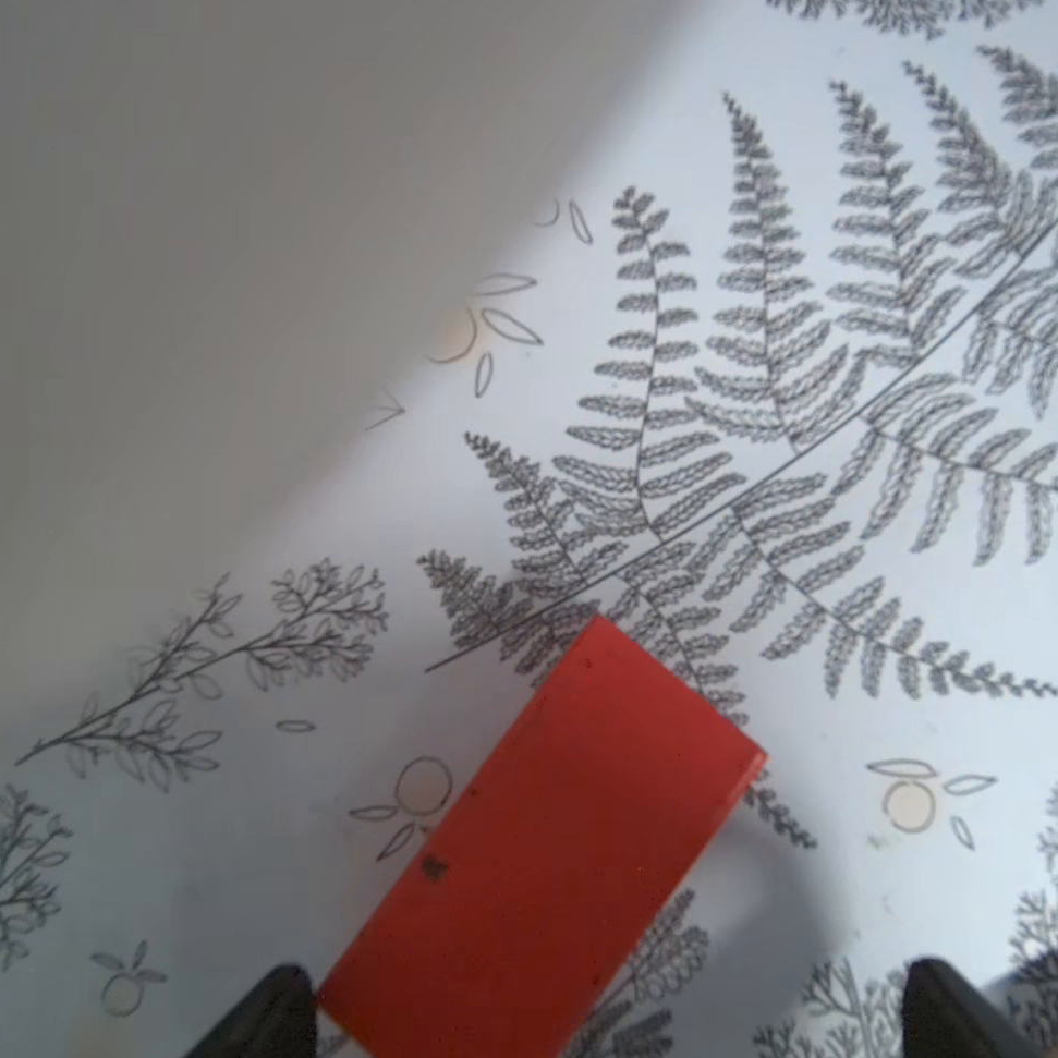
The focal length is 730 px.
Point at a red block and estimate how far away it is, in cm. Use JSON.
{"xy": [539, 890], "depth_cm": 9.6}
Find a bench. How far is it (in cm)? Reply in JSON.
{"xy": [1013, 606], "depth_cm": 11.3}
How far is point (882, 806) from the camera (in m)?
0.110
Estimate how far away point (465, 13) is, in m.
0.121
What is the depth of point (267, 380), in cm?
11.5
